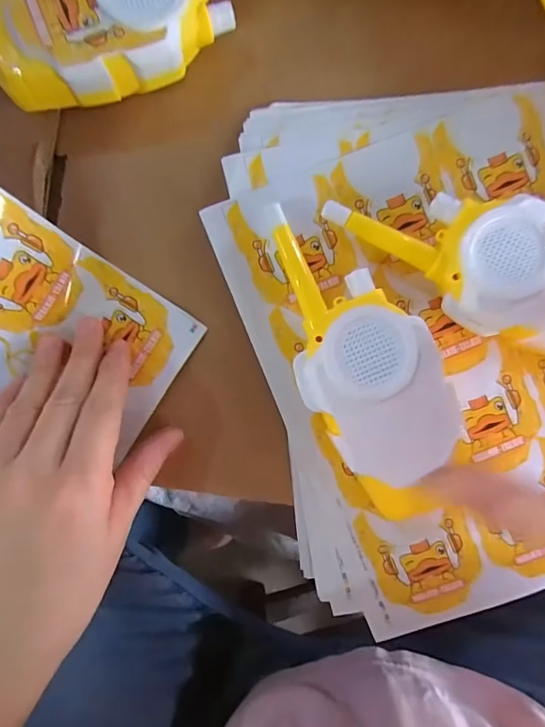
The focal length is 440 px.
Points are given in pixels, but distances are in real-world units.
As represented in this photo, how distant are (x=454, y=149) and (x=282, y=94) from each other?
0.104 m

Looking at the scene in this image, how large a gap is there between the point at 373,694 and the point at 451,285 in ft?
0.871

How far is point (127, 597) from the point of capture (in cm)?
29.5

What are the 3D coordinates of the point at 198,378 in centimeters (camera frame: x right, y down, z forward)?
(-4.1, 0.8, 24.3)

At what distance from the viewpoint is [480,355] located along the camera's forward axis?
0.248 meters

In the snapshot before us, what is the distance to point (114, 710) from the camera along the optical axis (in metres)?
0.284

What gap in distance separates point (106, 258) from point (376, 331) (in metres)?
0.150

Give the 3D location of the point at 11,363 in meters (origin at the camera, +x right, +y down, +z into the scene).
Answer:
(-0.141, 0.000, 0.239)

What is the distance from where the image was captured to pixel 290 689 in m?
0.299

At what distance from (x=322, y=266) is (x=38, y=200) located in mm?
161

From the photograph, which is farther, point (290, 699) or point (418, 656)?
point (418, 656)

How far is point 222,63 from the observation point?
24.7 cm

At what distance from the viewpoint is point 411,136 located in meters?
0.245

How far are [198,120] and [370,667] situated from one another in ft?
1.217

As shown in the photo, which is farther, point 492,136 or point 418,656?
point 418,656

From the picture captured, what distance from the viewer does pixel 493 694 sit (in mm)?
315

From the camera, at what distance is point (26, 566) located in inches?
7.15

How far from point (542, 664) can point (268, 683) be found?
189 mm

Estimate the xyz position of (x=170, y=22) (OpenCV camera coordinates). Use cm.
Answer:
(-5.0, -16.8, 21.9)

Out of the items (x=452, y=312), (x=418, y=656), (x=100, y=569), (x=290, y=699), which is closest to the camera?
(x=100, y=569)

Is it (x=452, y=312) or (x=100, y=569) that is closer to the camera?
(x=100, y=569)

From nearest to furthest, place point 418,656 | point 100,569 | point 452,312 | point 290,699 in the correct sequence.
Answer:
point 100,569
point 452,312
point 290,699
point 418,656

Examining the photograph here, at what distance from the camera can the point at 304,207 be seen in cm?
24.2
